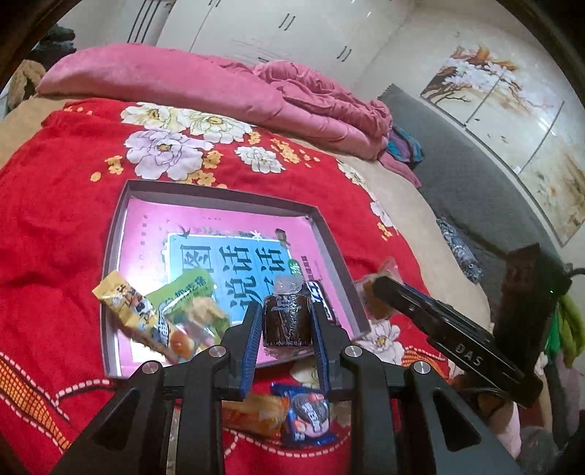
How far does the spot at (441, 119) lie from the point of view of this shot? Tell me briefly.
Looks like 4.2 feet.
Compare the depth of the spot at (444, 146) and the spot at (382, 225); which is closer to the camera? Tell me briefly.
It looks like the spot at (382, 225) is nearer.
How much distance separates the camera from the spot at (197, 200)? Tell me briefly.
0.9 feet, roughly.
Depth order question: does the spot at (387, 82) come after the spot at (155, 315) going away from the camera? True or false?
true
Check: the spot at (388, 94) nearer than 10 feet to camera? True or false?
true
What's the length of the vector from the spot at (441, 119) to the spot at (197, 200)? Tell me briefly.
Best guess: 6.4 feet.
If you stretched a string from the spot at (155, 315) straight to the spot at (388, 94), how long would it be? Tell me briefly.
Looks like 8.0 feet.
